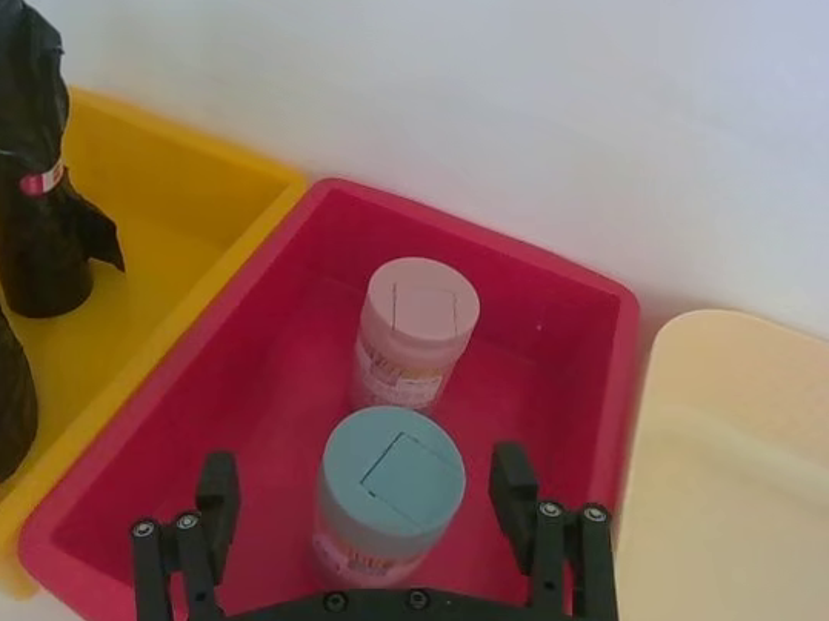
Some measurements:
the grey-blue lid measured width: 47 millimetres.
